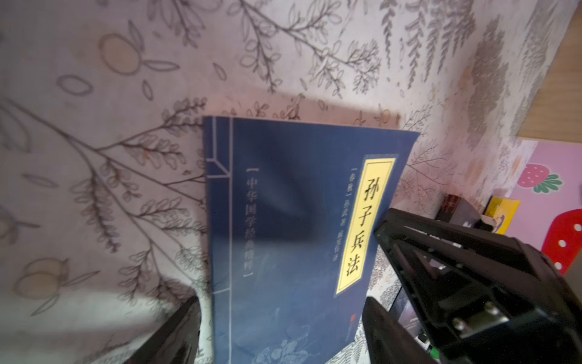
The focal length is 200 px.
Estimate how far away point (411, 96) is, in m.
0.138
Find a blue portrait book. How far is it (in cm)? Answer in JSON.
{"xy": [302, 182], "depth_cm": 10.1}
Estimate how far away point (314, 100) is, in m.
0.095
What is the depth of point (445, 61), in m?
0.148
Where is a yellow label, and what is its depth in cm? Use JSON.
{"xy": [376, 171], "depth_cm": 13.2}
